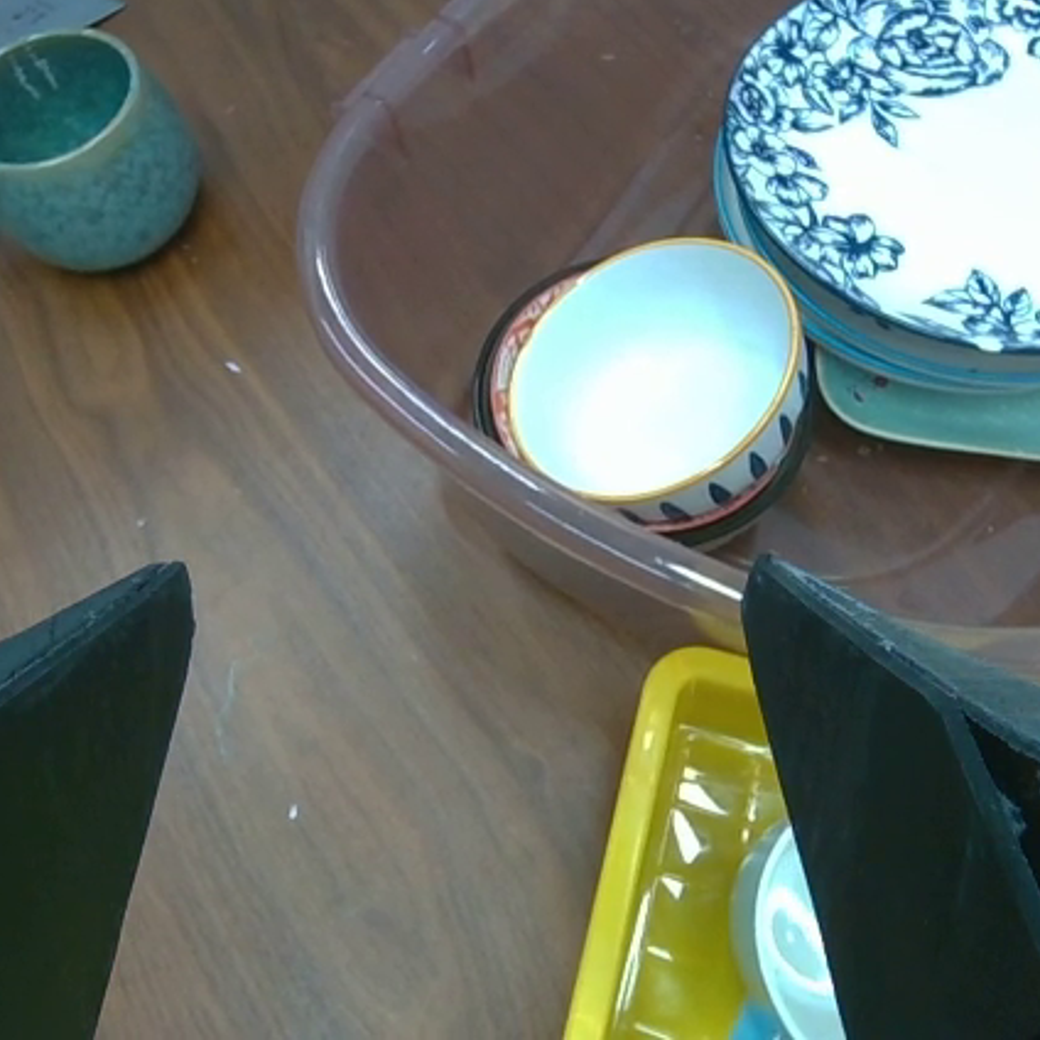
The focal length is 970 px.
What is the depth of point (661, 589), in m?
0.250
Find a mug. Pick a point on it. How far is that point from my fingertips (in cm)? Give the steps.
Where the fingertips would meet: at (464, 582), depth ≈ 14.9 cm
Mug: at (96, 212), depth ≈ 45.3 cm
Forward = object depth − fingertip depth = 45.3 − 14.9 = 30.4 cm
Right of the fingertips ≈ -17.6 cm
Down from the fingertips ≈ -13.8 cm
Straight-line distance = √(forward² + right² + down²) = √(30.4² + (-17.6)² + (-13.8)²) = 37.7 cm
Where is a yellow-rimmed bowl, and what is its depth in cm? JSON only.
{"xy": [658, 388], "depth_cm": 37.9}
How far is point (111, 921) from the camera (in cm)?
11.7
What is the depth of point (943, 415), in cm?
39.4
